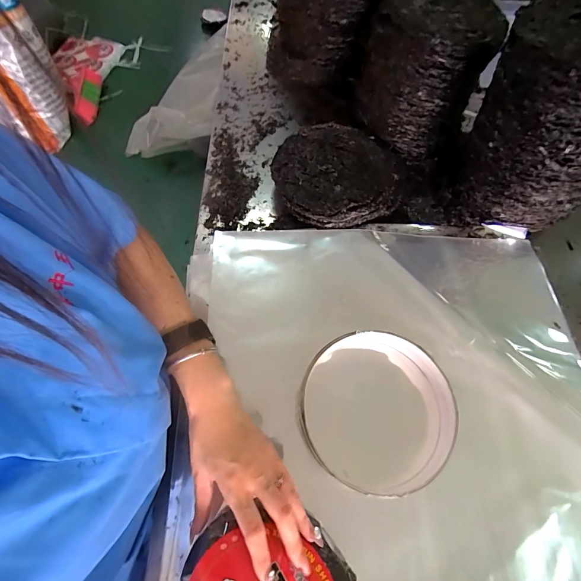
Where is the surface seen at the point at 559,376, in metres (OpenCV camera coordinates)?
(0.360, 0.115, 0.440)

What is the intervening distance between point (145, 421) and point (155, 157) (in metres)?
1.538

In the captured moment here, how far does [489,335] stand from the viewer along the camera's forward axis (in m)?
0.460

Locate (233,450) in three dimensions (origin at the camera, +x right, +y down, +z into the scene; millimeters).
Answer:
(-57, 159, 326)

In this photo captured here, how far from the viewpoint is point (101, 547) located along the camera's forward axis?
251 millimetres

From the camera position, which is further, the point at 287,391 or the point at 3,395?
the point at 287,391

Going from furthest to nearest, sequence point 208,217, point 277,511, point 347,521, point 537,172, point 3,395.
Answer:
1. point 208,217
2. point 537,172
3. point 347,521
4. point 277,511
5. point 3,395

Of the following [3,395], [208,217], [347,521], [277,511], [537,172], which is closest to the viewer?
[3,395]

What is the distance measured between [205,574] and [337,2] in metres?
0.805

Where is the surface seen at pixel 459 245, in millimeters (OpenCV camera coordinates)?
(283, -76, 550)

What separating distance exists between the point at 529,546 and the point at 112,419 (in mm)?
463

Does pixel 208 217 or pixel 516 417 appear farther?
pixel 208 217

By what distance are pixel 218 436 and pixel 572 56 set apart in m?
0.553

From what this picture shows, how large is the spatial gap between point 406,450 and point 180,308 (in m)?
0.314

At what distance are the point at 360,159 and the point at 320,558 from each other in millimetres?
561

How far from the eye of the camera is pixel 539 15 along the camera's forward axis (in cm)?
41.2

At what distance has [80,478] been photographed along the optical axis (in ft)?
0.718

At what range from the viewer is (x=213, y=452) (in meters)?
0.325

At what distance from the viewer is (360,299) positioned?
0.491 m

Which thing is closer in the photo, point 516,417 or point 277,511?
point 277,511

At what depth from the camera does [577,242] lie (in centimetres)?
58.0

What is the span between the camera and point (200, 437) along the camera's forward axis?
1.088ft

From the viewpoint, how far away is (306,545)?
330 mm
